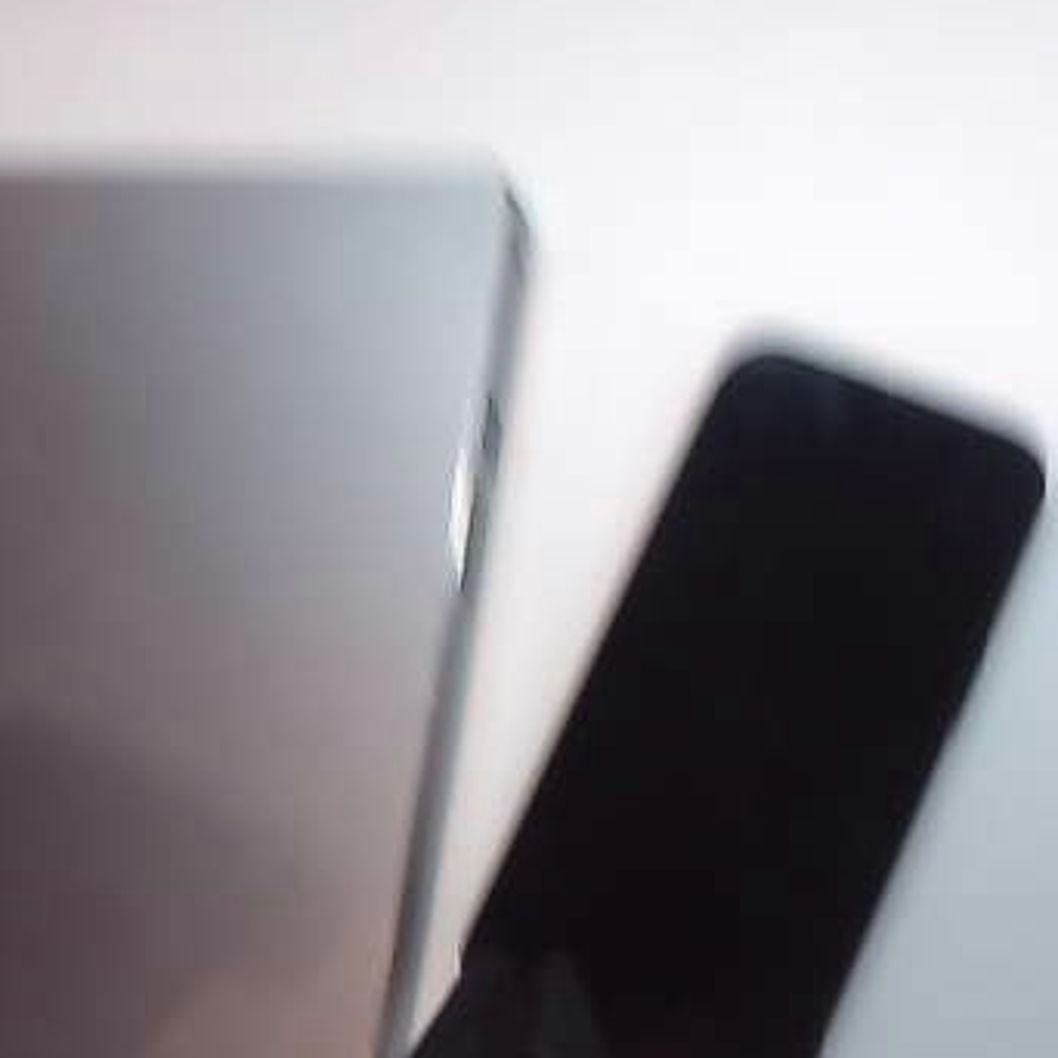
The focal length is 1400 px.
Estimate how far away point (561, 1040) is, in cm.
8.9
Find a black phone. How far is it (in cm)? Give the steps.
Position in the image: (706, 846)
Endpoints: (592, 667), (914, 810)
Apparent size = sqrt((914 - 592)^2 + (810 - 667)^2) = 352 px
Real size: about 7.6 cm
Distance from the camera = focal length * real size / apparent size = 1400 * 7.6 / 352 = 30.2 cm
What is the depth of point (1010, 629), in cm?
30.5
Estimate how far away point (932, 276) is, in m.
0.327
